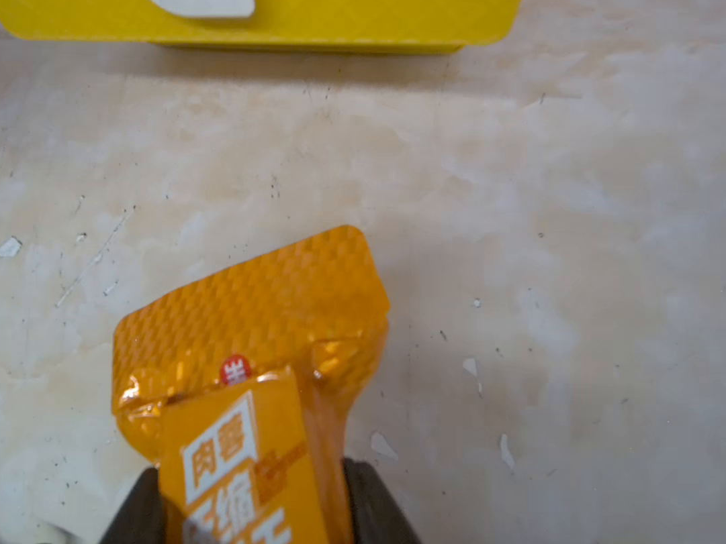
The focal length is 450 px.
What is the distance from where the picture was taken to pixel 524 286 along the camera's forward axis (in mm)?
202

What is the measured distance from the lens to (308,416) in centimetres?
8.4

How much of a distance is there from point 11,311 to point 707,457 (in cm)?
27.5

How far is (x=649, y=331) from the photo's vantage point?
0.197 m

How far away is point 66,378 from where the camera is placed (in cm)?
17.6

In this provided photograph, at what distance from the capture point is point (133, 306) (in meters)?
0.190

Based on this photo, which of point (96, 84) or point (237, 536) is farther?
point (96, 84)

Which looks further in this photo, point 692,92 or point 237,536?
point 692,92

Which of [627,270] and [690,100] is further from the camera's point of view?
[690,100]

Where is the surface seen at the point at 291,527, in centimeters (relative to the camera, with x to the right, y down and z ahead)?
(-1.2, 3.7, 7.3)

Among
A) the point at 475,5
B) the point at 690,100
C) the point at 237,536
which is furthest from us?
the point at 690,100

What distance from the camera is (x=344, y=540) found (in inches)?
3.10

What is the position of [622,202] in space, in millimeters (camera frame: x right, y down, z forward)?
(103, -28, 218)

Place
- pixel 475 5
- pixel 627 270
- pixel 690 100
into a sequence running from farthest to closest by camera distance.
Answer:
pixel 690 100 > pixel 627 270 > pixel 475 5

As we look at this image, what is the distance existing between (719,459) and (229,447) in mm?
169

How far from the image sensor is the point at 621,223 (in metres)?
0.214

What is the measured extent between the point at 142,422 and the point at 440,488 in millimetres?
111

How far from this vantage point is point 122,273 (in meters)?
0.196

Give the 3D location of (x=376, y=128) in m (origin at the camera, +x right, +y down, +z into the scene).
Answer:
(0.005, -0.068, 0.232)

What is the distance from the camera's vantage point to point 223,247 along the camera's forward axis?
0.203 meters

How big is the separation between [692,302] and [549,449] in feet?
0.253

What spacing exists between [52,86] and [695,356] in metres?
0.339

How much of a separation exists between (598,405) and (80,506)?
0.629 ft
